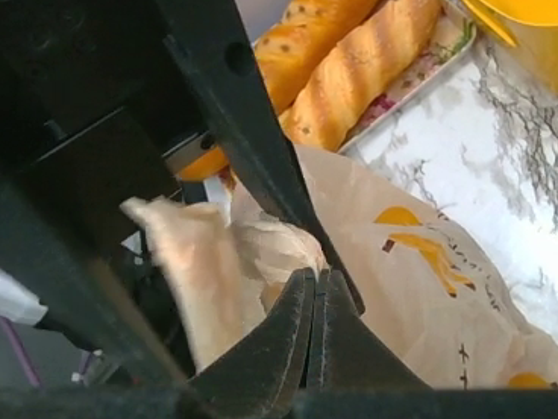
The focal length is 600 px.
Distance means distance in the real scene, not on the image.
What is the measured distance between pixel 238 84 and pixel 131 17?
0.035 meters

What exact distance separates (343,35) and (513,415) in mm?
604

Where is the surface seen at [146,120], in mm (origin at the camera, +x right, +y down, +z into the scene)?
(-41, -28, 193)

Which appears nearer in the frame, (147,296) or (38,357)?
(147,296)

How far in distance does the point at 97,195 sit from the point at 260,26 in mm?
565

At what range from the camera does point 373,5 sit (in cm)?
61.4

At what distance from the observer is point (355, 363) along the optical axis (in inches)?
3.45

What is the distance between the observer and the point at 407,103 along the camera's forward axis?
0.570 metres

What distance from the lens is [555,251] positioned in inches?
17.15

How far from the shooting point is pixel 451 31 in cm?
57.1

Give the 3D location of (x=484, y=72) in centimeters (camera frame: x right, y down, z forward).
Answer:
(19.2, -12.8, 53.8)

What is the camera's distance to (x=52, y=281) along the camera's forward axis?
6.19 inches

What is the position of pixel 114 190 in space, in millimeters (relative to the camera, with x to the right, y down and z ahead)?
(-53, -6, 200)

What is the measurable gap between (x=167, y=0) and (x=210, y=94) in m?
0.026

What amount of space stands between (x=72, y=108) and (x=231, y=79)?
47mm

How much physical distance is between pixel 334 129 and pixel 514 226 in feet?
0.608

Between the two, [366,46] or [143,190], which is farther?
[366,46]

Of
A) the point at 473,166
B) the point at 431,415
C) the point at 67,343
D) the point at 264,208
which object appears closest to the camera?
the point at 431,415

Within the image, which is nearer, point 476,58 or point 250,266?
point 250,266

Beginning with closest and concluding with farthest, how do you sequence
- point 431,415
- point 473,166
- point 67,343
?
point 431,415
point 473,166
point 67,343

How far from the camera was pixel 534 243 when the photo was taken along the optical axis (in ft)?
1.468

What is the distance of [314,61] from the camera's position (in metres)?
0.597

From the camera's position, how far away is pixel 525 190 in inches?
18.49
